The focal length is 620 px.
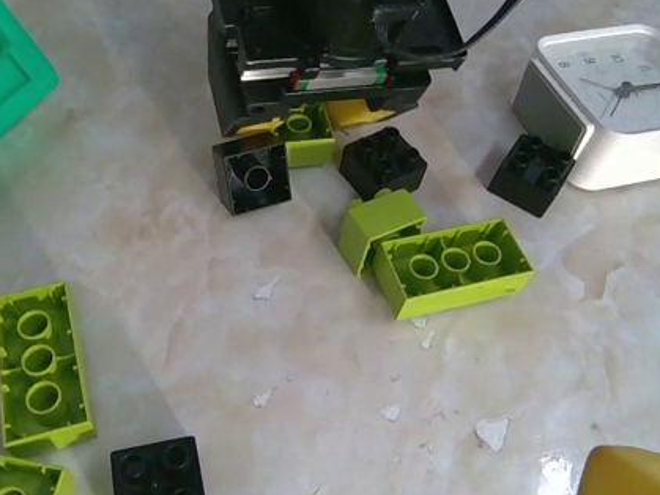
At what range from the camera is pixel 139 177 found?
316 millimetres

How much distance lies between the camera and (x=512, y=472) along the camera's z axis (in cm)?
25.8

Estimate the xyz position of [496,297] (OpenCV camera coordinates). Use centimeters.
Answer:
(7.7, 2.3, 30.0)

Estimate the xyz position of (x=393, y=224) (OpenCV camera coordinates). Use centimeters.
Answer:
(2.7, -1.0, 28.2)

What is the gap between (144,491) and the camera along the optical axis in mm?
213

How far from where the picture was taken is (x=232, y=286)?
28.8 centimetres

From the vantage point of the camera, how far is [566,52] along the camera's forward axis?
14.11 inches

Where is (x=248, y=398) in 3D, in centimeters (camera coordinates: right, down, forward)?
(-3.5, 6.3, 25.9)

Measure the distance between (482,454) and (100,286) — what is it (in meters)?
0.182

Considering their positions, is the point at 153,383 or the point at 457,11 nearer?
the point at 153,383

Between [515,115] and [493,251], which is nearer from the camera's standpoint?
[493,251]

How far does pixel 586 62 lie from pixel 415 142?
0.102 metres

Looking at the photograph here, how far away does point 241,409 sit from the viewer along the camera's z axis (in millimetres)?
256

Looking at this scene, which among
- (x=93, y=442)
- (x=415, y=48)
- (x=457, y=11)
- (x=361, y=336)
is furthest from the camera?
(x=457, y=11)

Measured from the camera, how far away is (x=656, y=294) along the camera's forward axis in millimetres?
319

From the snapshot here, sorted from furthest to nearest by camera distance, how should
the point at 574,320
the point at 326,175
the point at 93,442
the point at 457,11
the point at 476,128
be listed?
the point at 457,11, the point at 476,128, the point at 326,175, the point at 574,320, the point at 93,442

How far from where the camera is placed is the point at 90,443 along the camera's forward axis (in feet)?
0.780

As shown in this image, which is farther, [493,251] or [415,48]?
[493,251]

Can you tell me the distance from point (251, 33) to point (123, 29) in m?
0.178

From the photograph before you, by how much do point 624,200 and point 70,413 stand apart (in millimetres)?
300

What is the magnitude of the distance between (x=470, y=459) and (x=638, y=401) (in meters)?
0.084

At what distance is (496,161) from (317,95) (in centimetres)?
14.0

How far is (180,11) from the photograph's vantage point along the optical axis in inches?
15.64
